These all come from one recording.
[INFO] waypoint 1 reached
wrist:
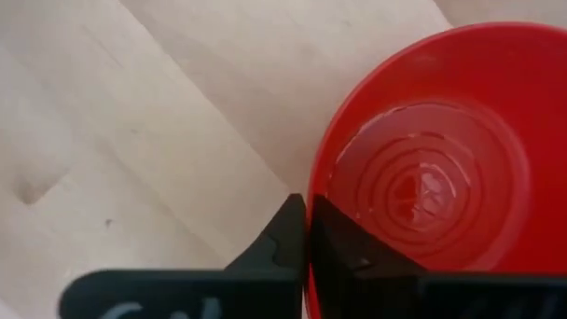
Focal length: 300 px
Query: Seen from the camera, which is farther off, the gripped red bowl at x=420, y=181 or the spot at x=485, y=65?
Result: The gripped red bowl at x=420, y=181 is further away.
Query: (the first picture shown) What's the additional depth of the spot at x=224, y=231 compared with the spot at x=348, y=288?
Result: That's about 0.088 m.
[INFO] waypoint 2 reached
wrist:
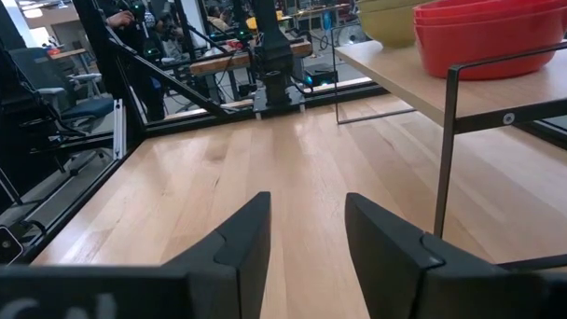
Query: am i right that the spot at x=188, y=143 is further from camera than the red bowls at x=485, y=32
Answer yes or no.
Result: yes
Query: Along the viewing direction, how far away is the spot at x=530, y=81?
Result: The spot at x=530, y=81 sits about 0.223 m away.
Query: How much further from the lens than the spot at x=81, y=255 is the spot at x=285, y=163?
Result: Depth difference is 0.129 m.
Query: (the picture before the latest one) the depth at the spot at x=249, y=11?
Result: 0.132 m, roughly.
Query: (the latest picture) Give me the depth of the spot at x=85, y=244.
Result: The spot at x=85, y=244 sits about 0.406 m away.
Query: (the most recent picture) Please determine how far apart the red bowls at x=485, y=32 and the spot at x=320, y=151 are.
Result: Just about 0.325 m.
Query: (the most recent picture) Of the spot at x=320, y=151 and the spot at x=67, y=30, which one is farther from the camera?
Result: Looks like the spot at x=67, y=30.
